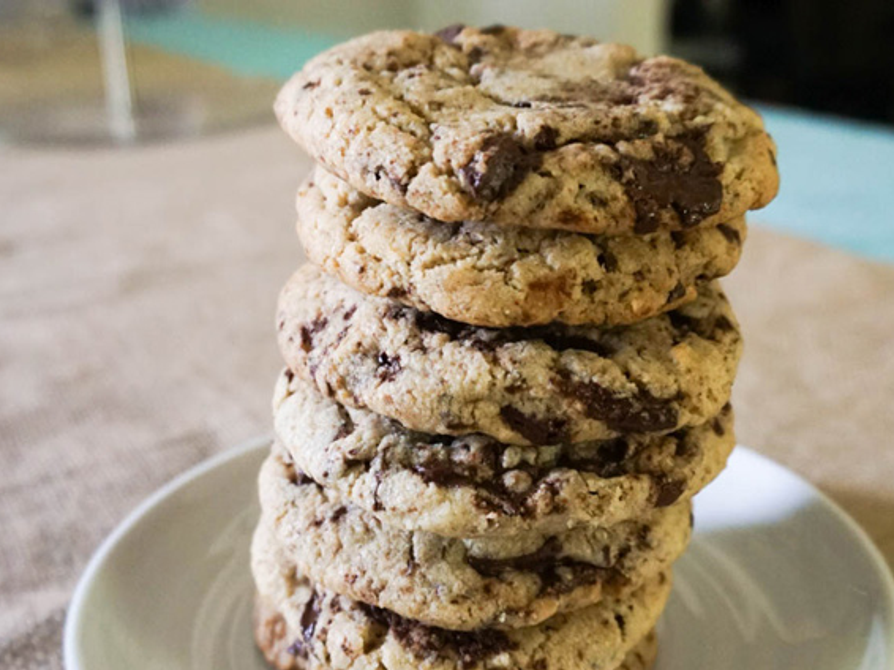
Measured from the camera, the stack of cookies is 12.1 inches away.
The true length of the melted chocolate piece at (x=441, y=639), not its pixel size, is 1.3 inches.
